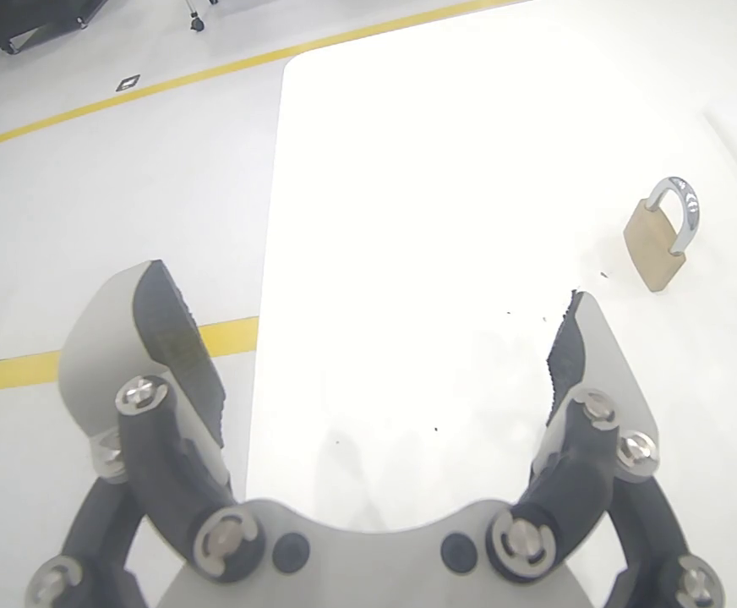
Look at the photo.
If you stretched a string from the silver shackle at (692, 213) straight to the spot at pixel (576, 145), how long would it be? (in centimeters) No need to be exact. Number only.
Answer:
12
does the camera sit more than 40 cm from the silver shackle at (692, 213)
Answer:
No
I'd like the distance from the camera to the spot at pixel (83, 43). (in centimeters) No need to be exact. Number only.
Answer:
254
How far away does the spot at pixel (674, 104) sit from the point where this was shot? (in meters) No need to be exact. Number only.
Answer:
0.28
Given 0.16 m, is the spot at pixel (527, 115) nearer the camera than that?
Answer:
No
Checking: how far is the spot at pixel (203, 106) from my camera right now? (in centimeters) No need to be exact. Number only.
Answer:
174
